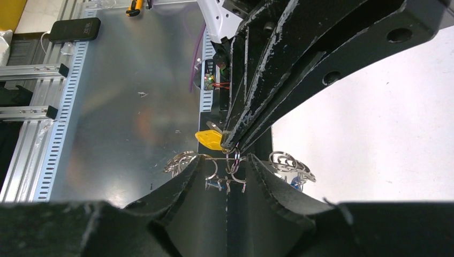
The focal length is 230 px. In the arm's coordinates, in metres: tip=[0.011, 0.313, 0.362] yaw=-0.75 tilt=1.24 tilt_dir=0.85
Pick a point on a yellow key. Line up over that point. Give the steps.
Yellow key: pixel (209, 137)
Going straight down, the gripper lands at: (244, 197)
Error right in the picture ~ -0.016 m
Error up in the picture ~ 0.021 m
Picture right, in the arm's axes = (cos(yaw), sin(yaw)) = (cos(-0.75), sin(-0.75)) = (0.732, -0.682)
Picture up, in the arm's axes = (-sin(yaw), cos(yaw)) = (0.682, 0.732)
Move = error right * picture right + error up * picture up = -0.016 * (0.732, -0.682) + 0.021 * (0.682, 0.732) = (0.003, 0.026) m
New position = tip + move = (0.011, 0.313) + (0.003, 0.026) = (0.014, 0.339) m
Length of the move = sqrt(0.003**2 + 0.026**2) = 0.026 m
Lined up to begin with (within 0.02 m)? 0.026 >= 0.02, so no
